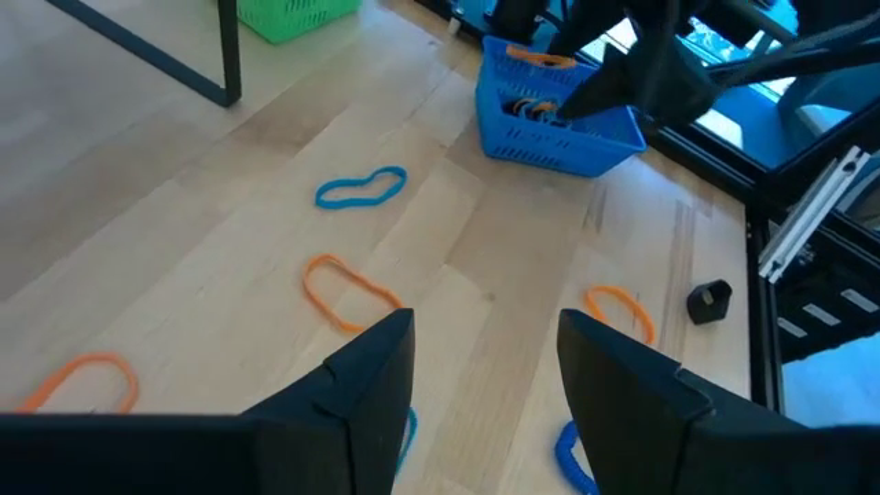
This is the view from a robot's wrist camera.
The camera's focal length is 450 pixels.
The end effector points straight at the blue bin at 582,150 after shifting 114 mm right and 4 mm up.
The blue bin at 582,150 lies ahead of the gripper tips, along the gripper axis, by 316 mm.
